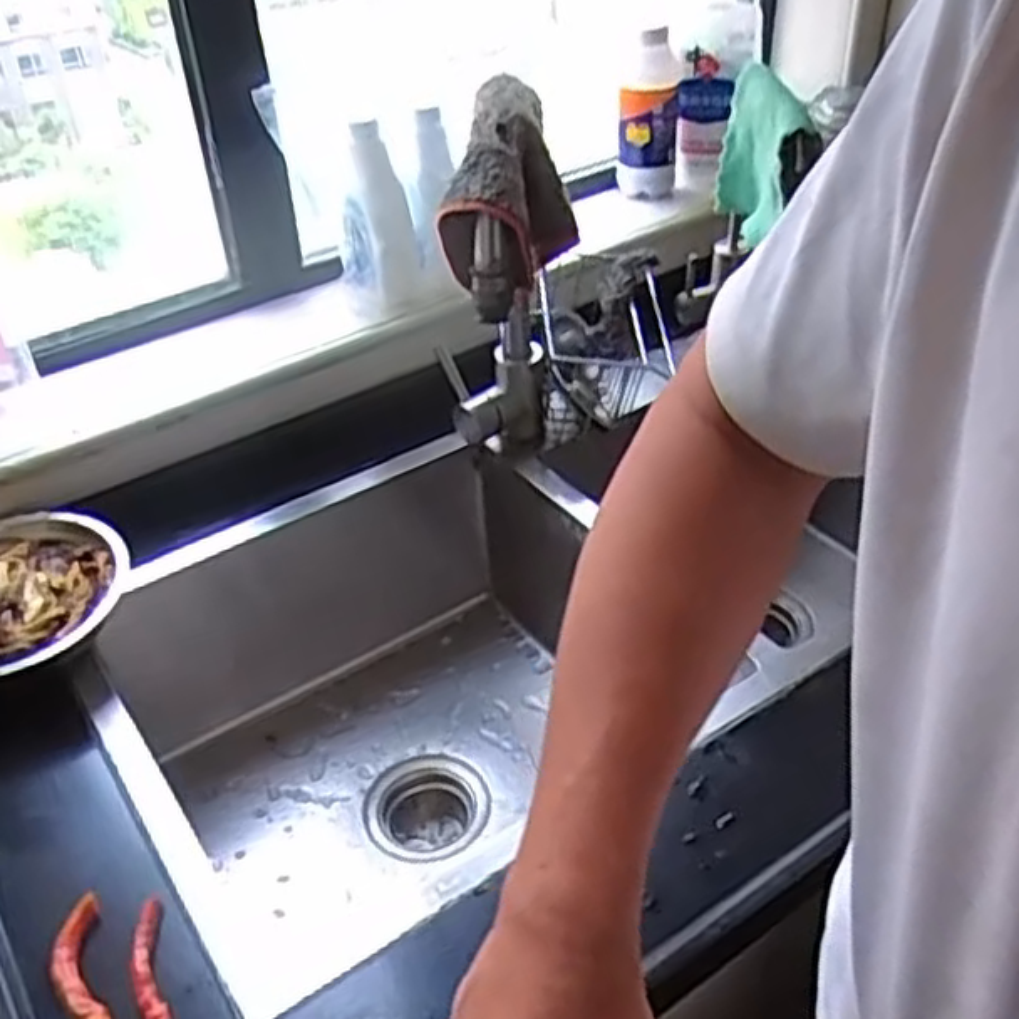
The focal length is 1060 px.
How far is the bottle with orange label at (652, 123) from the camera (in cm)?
112.4
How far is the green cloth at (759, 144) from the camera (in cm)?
89.6
